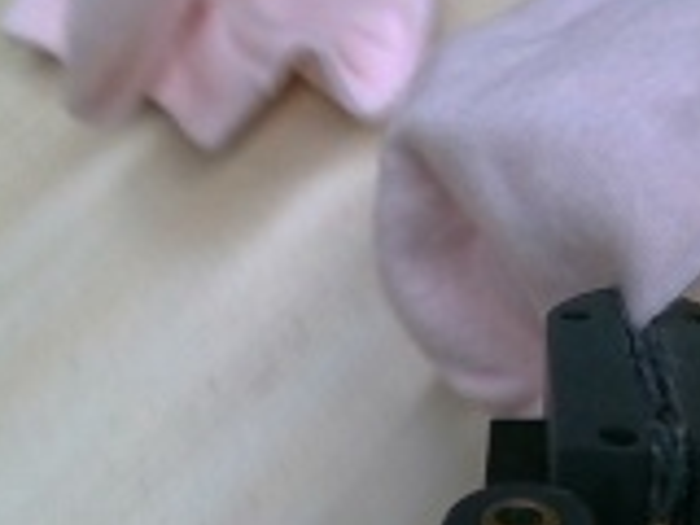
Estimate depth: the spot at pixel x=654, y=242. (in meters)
~0.093 meters.
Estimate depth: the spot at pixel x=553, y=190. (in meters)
~0.098 meters.
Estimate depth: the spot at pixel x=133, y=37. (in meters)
~0.190 meters.
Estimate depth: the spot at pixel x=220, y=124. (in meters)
~0.201 meters.
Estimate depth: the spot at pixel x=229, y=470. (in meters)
~0.180 meters.
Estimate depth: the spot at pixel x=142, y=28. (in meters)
~0.191 meters.
